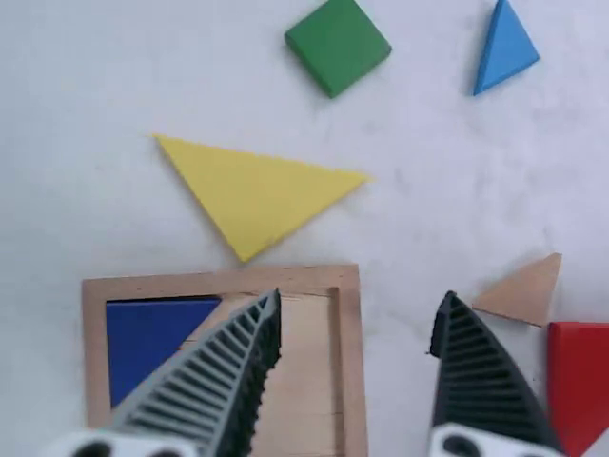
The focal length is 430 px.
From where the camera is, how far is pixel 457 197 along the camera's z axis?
0.620ft

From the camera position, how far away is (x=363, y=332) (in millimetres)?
190

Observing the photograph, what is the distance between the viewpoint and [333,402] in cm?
18.8

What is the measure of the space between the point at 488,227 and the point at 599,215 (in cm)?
4.9

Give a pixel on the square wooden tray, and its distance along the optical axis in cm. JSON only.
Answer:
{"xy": [220, 278], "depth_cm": 18.2}

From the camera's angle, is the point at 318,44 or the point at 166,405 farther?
the point at 318,44

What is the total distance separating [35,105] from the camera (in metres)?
0.19

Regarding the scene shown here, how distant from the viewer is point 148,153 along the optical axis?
186 mm

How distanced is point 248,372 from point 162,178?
0.11m

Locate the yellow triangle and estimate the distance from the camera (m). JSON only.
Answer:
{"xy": [258, 190], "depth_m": 0.183}

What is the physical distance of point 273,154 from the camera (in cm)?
18.6

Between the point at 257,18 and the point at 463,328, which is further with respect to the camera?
the point at 257,18

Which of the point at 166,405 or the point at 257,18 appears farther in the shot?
the point at 257,18

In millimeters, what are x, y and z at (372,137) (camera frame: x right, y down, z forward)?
(34, -37, 187)

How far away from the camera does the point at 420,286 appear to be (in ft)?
0.62

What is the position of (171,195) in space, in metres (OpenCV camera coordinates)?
(-0.053, -0.012, 0.187)

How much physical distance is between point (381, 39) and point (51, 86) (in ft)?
0.47

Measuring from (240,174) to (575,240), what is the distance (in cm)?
14.9

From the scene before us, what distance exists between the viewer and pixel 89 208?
18.7 centimetres
